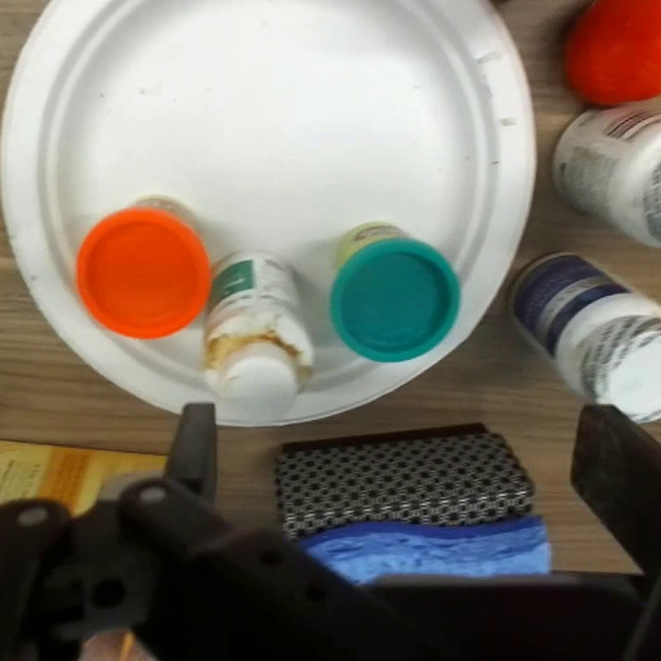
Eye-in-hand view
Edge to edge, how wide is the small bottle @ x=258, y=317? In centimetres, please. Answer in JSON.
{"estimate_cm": 3.9}
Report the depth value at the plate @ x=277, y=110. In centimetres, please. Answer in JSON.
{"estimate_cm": 28.3}
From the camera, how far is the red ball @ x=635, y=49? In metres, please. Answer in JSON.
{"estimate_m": 0.240}
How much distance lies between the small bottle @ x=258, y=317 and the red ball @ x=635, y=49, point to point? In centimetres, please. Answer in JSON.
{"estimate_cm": 16.5}
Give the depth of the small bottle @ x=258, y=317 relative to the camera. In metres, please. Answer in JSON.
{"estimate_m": 0.241}
